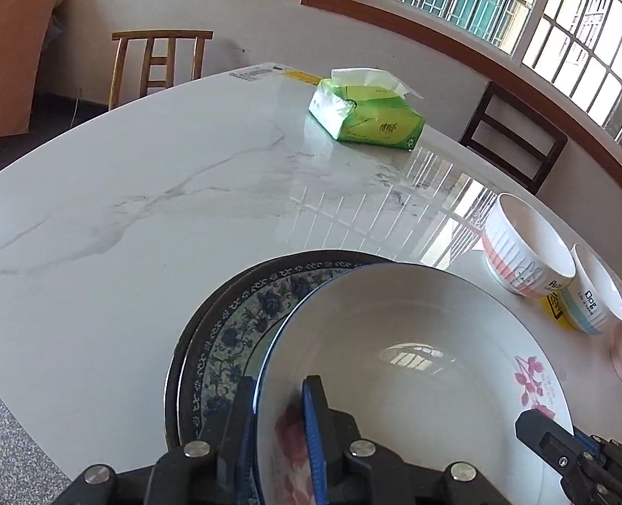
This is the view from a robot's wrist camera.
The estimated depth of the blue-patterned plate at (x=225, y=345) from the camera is 15.2 cm.
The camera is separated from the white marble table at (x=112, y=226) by 21.1 cm.
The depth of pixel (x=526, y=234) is 31.6 cm.
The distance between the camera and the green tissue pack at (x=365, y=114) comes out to 37.6 cm.
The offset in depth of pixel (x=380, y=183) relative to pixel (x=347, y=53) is -64.5 cm.
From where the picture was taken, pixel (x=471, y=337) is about 17.0 cm away.
